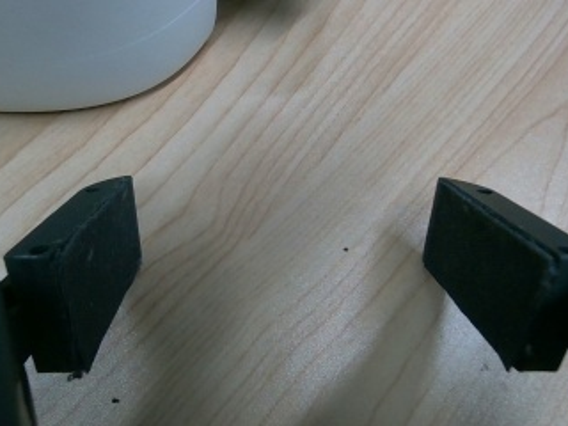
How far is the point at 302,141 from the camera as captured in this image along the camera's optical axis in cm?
11.8

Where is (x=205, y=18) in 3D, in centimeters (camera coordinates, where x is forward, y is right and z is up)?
(11.7, -2.4, 6.0)

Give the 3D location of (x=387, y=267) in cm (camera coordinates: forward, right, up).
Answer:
(10.4, 2.7, -1.4)

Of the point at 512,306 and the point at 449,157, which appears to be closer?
the point at 512,306

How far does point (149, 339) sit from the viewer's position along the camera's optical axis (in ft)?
0.298

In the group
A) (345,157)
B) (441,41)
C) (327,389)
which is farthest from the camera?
(441,41)

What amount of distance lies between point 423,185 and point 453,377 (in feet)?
0.169

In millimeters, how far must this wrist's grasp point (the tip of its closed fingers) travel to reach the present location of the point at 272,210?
4

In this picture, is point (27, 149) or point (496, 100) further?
point (496, 100)

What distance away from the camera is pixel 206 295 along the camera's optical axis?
0.096 metres

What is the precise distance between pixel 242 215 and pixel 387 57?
0.254 feet

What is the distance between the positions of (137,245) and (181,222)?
15 millimetres

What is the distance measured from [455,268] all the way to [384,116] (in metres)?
0.061

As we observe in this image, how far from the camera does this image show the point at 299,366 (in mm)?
91

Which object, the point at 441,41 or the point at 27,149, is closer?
the point at 27,149

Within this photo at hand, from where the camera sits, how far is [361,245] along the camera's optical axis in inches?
4.15

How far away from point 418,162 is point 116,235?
0.087 m

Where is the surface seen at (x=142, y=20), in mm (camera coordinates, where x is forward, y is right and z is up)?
(99, -37, 51)

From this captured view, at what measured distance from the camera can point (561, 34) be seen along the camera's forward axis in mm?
146

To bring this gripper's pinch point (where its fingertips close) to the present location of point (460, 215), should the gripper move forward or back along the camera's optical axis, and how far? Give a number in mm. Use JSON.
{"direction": "back", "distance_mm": 30}

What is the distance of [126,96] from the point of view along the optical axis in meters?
0.117

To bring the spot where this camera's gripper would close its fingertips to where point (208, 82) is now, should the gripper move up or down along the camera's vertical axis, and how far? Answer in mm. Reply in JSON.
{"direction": "up", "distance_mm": 38}

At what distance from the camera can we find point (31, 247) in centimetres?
6.0

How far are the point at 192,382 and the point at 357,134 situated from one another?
8.4 cm

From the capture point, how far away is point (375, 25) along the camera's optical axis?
0.463 feet

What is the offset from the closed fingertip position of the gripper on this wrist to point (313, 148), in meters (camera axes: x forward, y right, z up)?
(0.010, 0.011, 0.015)

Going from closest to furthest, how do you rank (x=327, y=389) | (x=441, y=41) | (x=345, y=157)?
(x=327, y=389) → (x=345, y=157) → (x=441, y=41)
